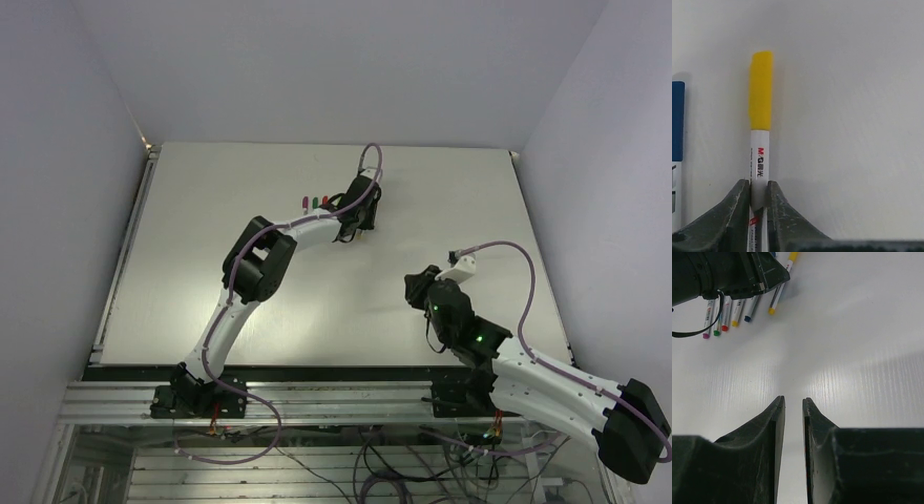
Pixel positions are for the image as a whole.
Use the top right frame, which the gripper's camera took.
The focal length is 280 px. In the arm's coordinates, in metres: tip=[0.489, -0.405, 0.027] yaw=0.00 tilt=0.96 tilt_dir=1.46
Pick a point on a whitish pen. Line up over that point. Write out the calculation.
Whitish pen: pixel (758, 159)
Where the gripper would land: (770, 188)
Gap right in the image ≈ -0.008 m
Gap up in the image ≈ 0.015 m
Image right, in the arm's axes = (cos(yaw), sin(yaw)) = (cos(0.00), sin(0.00)) = (1.000, 0.000)
Image up, in the arm's axes = (-sin(yaw), cos(yaw)) = (0.000, 1.000)
Move = gap right * image right + gap up * image up = -0.008 * (1.000, 0.000) + 0.015 * (0.000, 1.000) = (-0.008, 0.015) m
New position = tip + move = (0.489, -0.405) + (-0.008, 0.015) = (0.481, -0.390) m
Distance to move = sqrt((-0.008)^2 + 0.015^2) = 0.017 m
Lined up to begin with (within 0.02 m)? 0.017 < 0.02, so yes
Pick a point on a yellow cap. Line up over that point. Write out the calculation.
Yellow cap: pixel (760, 89)
Where the gripper would land: (770, 188)
Gap right in the image ≈ -0.007 m
Gap up in the image ≈ 0.052 m
Image right, in the arm's axes = (cos(yaw), sin(yaw)) = (cos(0.00), sin(0.00)) = (1.000, 0.000)
Image up, in the arm's axes = (-sin(yaw), cos(yaw)) = (0.000, 1.000)
Move = gap right * image right + gap up * image up = -0.007 * (1.000, 0.000) + 0.052 * (0.000, 1.000) = (-0.007, 0.052) m
New position = tip + move = (0.489, -0.405) + (-0.007, 0.052) = (0.482, -0.353) m
Distance to move = sqrt((-0.007)^2 + 0.052^2) = 0.052 m
Lined up to begin with (within 0.02 m)? 0.052 >= 0.02, so no
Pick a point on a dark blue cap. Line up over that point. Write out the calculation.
Dark blue cap: pixel (672, 119)
Where the gripper would land: (770, 188)
Gap right in the image ≈ -0.053 m
Gap up in the image ≈ 0.036 m
Image right, in the arm's axes = (cos(yaw), sin(yaw)) = (cos(0.00), sin(0.00)) = (1.000, 0.000)
Image up, in the arm's axes = (-sin(yaw), cos(yaw)) = (0.000, 1.000)
Move = gap right * image right + gap up * image up = -0.053 * (1.000, 0.000) + 0.036 * (0.000, 1.000) = (-0.053, 0.036) m
New position = tip + move = (0.489, -0.405) + (-0.053, 0.036) = (0.436, -0.369) m
Distance to move = sqrt((-0.053)^2 + 0.036^2) = 0.064 m
Lined up to begin with (within 0.02 m)? 0.064 >= 0.02, so no
